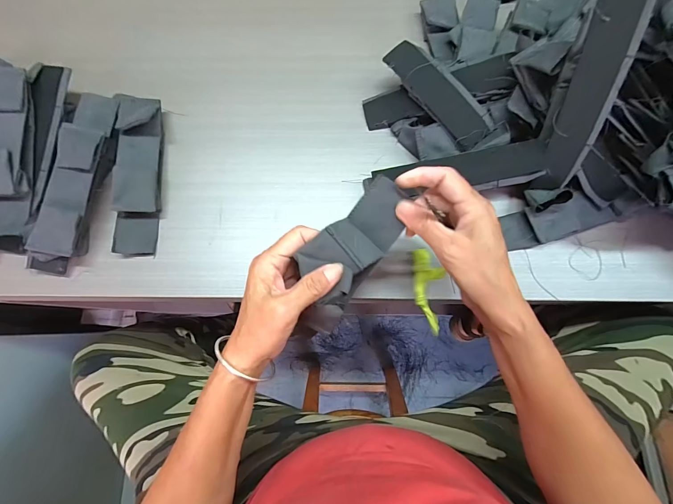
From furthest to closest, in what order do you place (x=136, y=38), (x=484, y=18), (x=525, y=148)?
(x=136, y=38) → (x=484, y=18) → (x=525, y=148)

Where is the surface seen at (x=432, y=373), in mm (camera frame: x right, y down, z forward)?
(313, 394, 1049)

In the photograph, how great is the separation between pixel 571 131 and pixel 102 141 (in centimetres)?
52.2

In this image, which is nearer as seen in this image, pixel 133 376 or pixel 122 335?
pixel 133 376

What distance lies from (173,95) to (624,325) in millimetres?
664

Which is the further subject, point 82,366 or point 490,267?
point 82,366

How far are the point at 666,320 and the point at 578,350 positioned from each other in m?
0.10

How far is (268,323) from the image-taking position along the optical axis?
0.787ft

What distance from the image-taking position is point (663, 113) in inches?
13.65

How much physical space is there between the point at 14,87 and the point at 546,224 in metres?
0.63

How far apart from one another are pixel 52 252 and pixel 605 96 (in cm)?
60.8

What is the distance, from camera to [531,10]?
1.344 feet

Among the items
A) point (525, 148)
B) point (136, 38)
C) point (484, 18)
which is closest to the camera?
point (525, 148)

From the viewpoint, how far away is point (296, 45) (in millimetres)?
478

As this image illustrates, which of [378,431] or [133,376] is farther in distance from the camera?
[133,376]

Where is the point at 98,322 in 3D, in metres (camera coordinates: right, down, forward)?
(-0.682, 0.201, 0.927)

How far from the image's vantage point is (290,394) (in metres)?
1.04

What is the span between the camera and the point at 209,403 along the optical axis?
0.843ft

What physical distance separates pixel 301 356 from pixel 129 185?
0.82 meters

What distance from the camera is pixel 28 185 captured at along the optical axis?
1.217 ft

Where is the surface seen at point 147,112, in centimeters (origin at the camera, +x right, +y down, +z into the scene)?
(-23.2, -17.1, 39.8)

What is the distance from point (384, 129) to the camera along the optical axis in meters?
0.42

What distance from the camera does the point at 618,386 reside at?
1.250 feet
